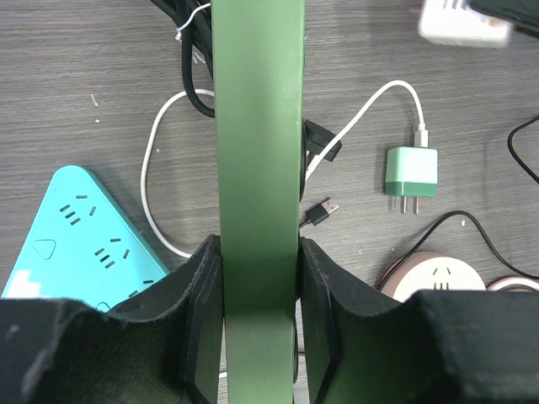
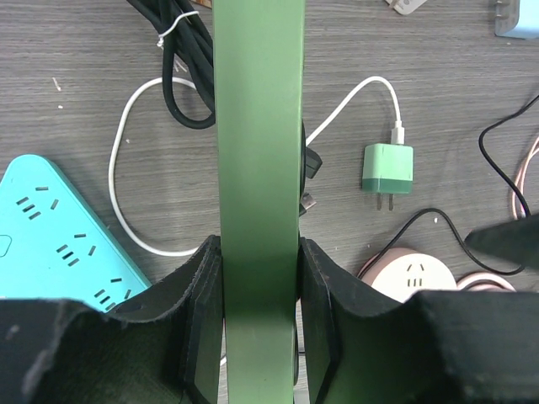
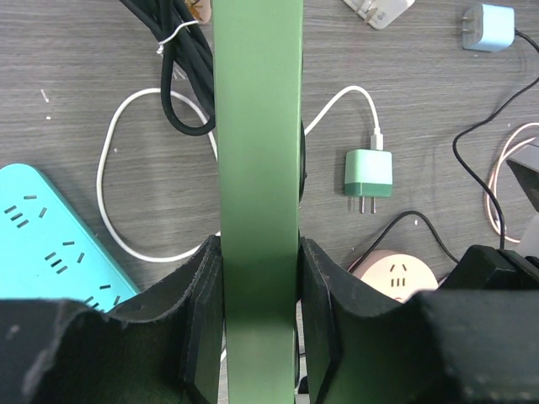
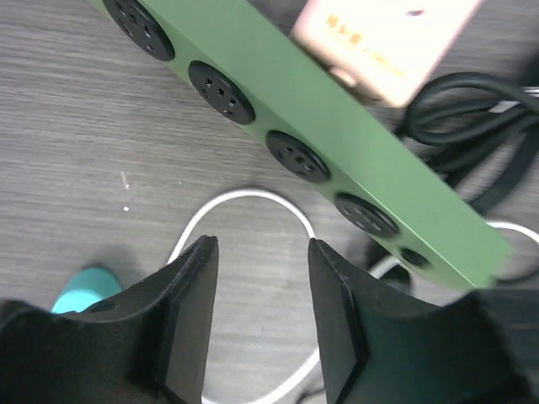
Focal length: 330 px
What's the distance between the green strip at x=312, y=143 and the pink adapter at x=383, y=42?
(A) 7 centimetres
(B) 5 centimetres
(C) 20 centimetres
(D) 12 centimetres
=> B
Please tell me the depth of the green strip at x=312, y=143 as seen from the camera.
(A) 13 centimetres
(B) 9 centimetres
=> A
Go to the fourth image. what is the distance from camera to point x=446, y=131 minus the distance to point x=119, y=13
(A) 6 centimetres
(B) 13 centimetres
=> A
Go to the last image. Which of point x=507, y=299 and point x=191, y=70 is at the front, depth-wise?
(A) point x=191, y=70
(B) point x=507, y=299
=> B
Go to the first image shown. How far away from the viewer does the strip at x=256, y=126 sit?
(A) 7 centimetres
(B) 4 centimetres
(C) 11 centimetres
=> C
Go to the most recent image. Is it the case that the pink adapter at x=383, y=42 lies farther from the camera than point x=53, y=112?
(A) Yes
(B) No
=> B
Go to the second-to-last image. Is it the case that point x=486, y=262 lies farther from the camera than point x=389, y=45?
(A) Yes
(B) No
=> B
